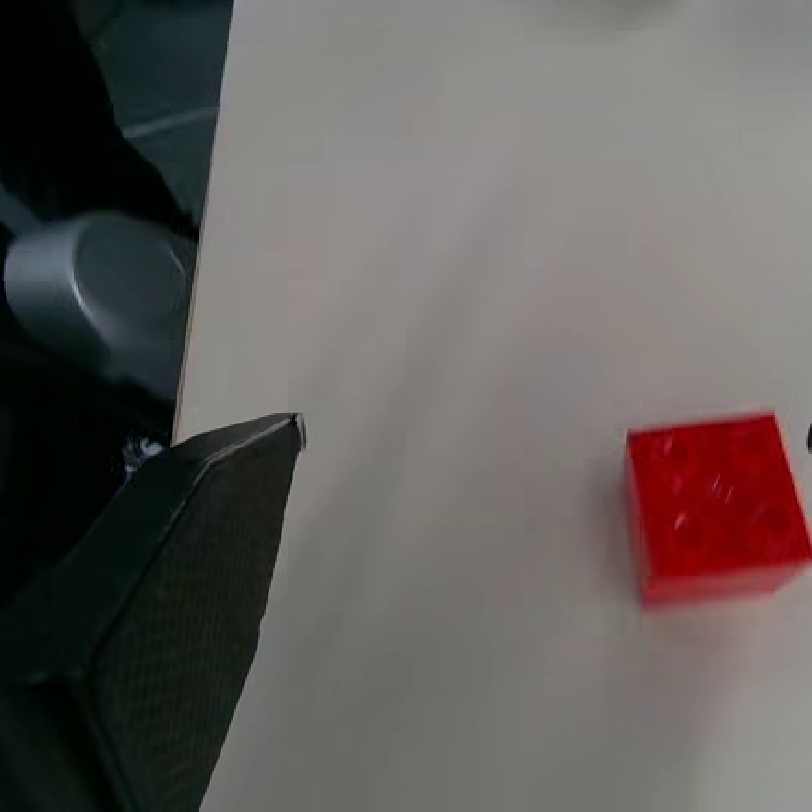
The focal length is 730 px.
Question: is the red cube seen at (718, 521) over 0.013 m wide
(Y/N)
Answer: Y

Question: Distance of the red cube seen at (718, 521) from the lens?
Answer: roughly 14.0 cm

